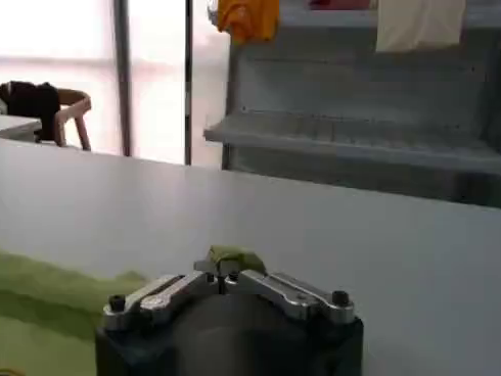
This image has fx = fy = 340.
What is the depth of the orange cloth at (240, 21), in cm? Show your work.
Physical size ≈ 17.7 cm
Edges: (218, 21), (277, 21)
Size in pixels = 277 − 218 = 59 px
Distance from the camera = focal length × physical size / size in pixels = 340 × 17.7 / 59 = 102.0 cm
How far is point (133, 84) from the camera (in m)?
1.87
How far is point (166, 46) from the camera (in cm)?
171.8
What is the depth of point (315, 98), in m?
1.35
